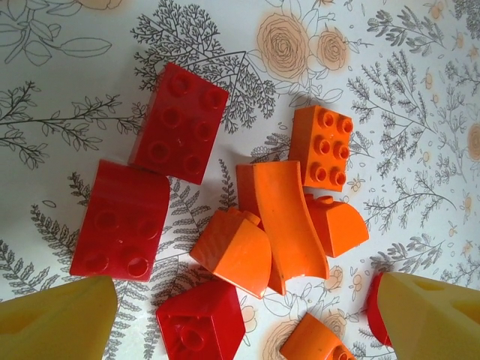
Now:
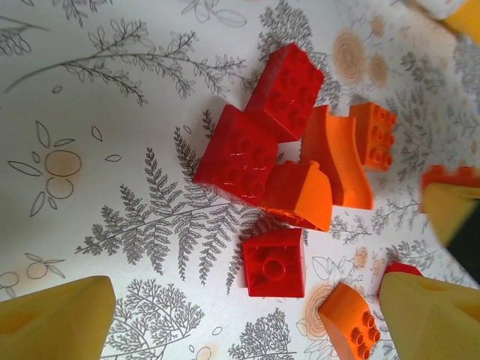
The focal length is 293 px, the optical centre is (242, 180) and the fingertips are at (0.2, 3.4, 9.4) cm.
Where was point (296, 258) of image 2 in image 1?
[211, 330]
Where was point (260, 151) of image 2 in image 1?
[137, 219]
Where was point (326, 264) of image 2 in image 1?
[284, 299]
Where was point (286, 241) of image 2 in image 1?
[200, 311]
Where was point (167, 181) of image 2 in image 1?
[34, 270]
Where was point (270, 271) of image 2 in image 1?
[189, 341]
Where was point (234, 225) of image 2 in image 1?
[142, 292]
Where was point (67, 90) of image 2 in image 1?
out of view
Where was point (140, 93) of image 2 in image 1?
out of view
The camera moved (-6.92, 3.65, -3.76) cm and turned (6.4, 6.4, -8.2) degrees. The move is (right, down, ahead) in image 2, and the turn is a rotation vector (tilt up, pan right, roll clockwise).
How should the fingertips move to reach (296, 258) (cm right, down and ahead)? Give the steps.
Same point in image 1: (211, 330)
Lens distortion: small
Without the rotation = (211, 330) rotated by (-6.4, -6.4, 8.2) degrees = (148, 369)
Disparity in x = 148 - 296 = -148 px
Pixels from centre = 148 - 242 = -94 px
Depth = (focal length * move right - pixels from centre * move ahead) / disparity = (293 * (-6.92) - (-94) * (-3.76)) / (-148) = (-2027.56 - 353.44) / (-148) = -2381 / (-148) = 16.1 cm
Right of the camera = (x - centre x) * depth / focal length = (296 - 242) * 16.1 / 293 = 3.0 cm
Down from the camera = (y - centre y) * depth / focal length = (258 - 180) * 16.1 / 293 = 4.3 cm
From the fingertips = (right, down, depth) - fingertips = (3.0, 4.3, 16.1) - (0.2, 3.4, 9.4) = (2.8, 0.9, 6.7) cm
Between the fingers? no
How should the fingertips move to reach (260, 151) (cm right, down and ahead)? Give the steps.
Same point in image 1: (137, 219)
Lens distortion: small
Without the rotation = (137, 219) rotated by (-6.4, -6.4, 8.2) degrees = (89, 237)
Disparity in x = 89 - 260 = -171 px
Pixels from centre = 89 - 242 = -153 px
Depth = (focal length * move right - pixels from centre * move ahead) / disparity = (293 * (-6.92) - (-153) * (-3.76)) / (-171) = (-2027.56 - 575.28) / (-171) = -2602.84 / (-171) = 15.2 cm
Right of the camera = (x - centre x) * depth / focal length = (260 - 242) * 15.2 / 293 = 0.9 cm
Down from the camera = (y - centre y) * depth / focal length = (151 - 180) * 15.2 / 293 = -1.5 cm
From the fingertips = (right, down, depth) - fingertips = (0.9, -1.5, 15.2) - (0.2, 3.4, 9.4) = (0.7, -4.9, 5.8) cm
Between the fingers? no
